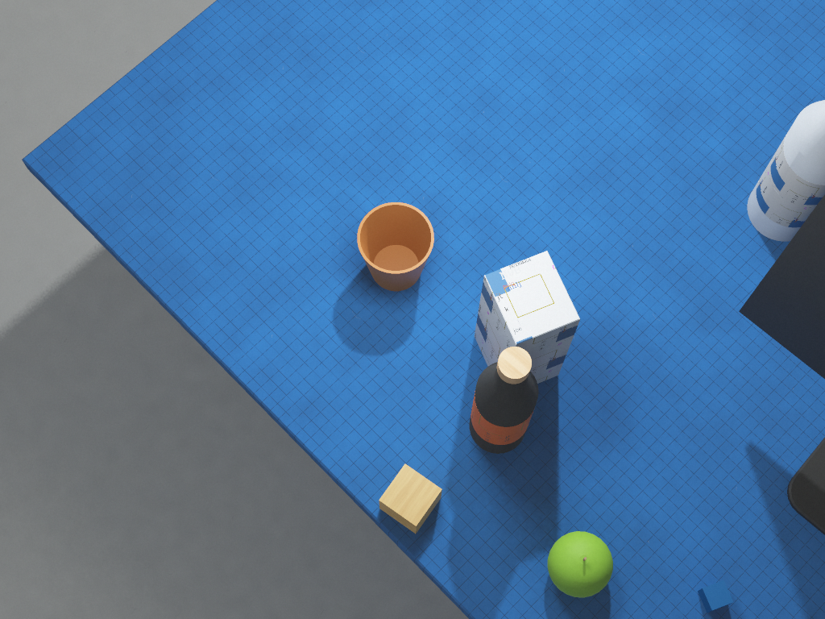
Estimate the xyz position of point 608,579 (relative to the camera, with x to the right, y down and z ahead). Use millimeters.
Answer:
(194, 267, 1305)

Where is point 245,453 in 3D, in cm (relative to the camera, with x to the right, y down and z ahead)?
(-26.4, 22.7, 208.5)

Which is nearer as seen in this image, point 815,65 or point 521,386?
point 521,386

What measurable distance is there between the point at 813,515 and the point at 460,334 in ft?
1.343

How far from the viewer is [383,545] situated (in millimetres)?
2039

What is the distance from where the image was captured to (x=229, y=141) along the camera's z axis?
4.922 feet

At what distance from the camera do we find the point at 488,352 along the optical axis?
1.379 metres

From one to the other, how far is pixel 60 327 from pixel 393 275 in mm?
964

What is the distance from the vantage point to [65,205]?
1.489 m

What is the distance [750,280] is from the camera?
1449 mm

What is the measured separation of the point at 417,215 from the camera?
1.385 metres

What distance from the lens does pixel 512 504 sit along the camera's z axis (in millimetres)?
1367

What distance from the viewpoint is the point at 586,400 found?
1403 mm

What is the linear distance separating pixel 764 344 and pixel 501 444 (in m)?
0.316

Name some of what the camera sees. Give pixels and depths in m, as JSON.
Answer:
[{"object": "box", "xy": [527, 314], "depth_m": 1.235}, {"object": "block", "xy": [410, 498], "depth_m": 1.322}]

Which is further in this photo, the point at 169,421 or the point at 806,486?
the point at 169,421

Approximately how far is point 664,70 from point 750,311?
0.376 metres

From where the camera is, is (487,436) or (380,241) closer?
(487,436)
